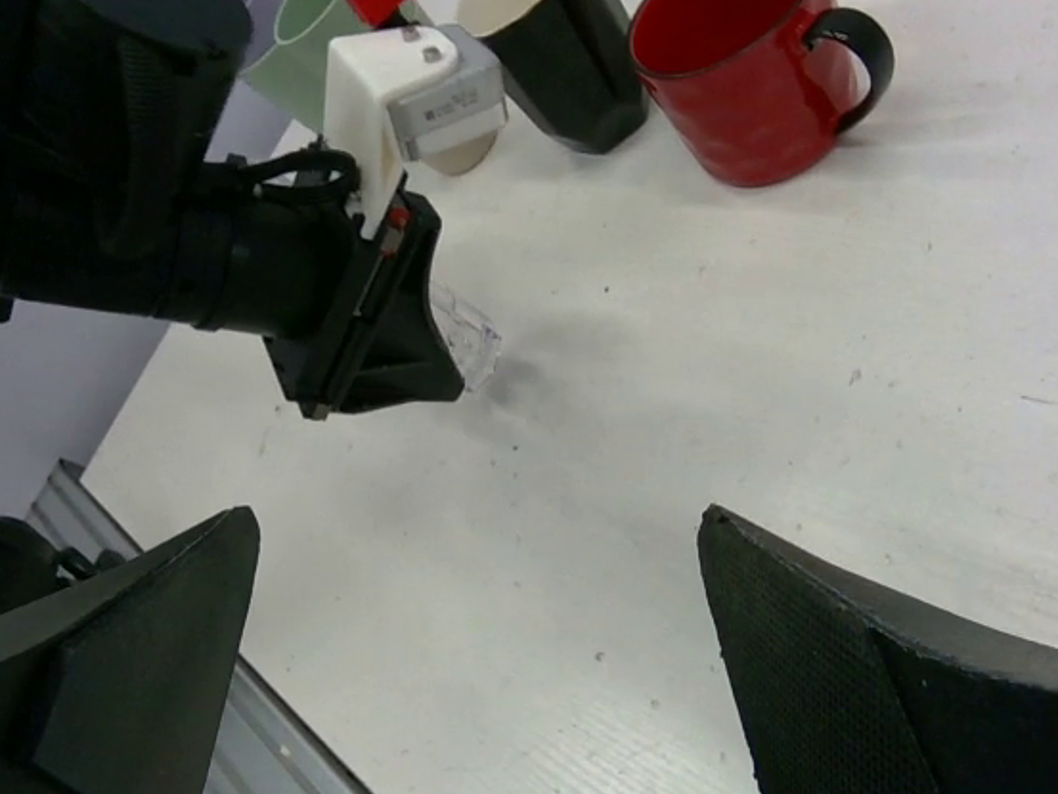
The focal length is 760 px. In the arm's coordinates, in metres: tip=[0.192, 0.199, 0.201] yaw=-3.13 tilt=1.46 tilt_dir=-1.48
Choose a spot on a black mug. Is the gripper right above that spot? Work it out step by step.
Black mug: pixel (544, 2)
Spot straight below the gripper: (785, 682)
Gap right in the picture: about -0.014 m
Gap up in the picture: about 0.308 m
Picture right, in the arm's axes = (cos(yaw), sin(yaw)) = (cos(-3.13), sin(-3.13)) = (-1.000, -0.012)
Picture up, in the arm's axes = (-sin(yaw), cos(yaw)) = (0.012, -1.000)
Move = gap right * picture right + gap up * picture up = -0.014 * (-1.000, -0.012) + 0.308 * (0.012, -1.000) = (0.018, -0.308) m
New position = tip + move = (0.192, 0.199) + (0.018, -0.308) = (0.210, -0.109) m
Length of the move = sqrt(0.018^2 + (-0.308)^2) = 0.309 m
Lined up (within 0.02 m)? 0.309 >= 0.02, so no
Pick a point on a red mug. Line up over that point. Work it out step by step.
Red mug: pixel (760, 115)
Spot straight below the gripper: (785, 682)
Gap right in the picture: about 0.057 m, after correcting for the viewing angle (in raw pixels, the point is left of the landing spot)
Gap up in the picture: about 0.229 m
Picture right, in the arm's axes = (cos(yaw), sin(yaw)) = (cos(-3.13), sin(-3.13)) = (-1.000, -0.012)
Picture up, in the arm's axes = (-sin(yaw), cos(yaw)) = (0.012, -1.000)
Move = gap right * picture right + gap up * picture up = 0.057 * (-1.000, -0.012) + 0.229 * (0.012, -1.000) = (-0.054, -0.230) m
New position = tip + move = (0.192, 0.199) + (-0.054, -0.230) = (0.138, -0.031) m
Length of the move = sqrt((-0.054)^2 + (-0.230)^2) = 0.236 m
Already lined up (within 0.02 m)? 0.236 >= 0.02, so no
